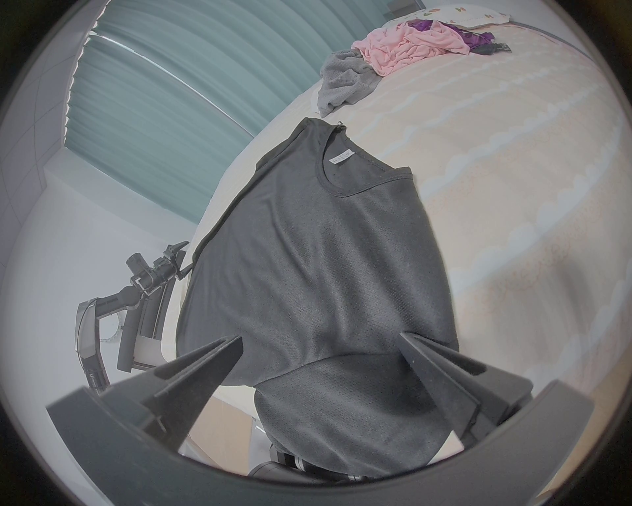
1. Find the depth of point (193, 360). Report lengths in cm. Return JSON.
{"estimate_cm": 5.6}
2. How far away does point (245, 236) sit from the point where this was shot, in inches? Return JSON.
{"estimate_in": 11.8}
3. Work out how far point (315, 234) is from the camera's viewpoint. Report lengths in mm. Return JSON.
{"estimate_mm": 175}
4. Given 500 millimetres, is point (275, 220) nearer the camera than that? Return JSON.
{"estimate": true}
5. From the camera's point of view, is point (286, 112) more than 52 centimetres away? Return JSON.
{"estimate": true}
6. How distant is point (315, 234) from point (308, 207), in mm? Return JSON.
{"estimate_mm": 48}
